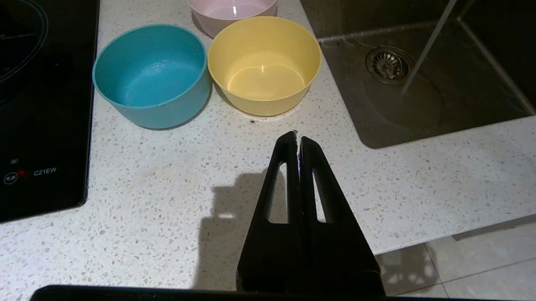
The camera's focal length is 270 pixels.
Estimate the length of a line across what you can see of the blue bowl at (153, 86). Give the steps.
Physical size ≈ 11.7 cm
Edges: (142, 26), (161, 129)
Size in the image = √((161 - 142)² + (129 - 26)²) = 105 px
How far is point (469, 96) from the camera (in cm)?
33.4
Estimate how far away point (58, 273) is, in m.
0.244
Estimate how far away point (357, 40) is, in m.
0.381
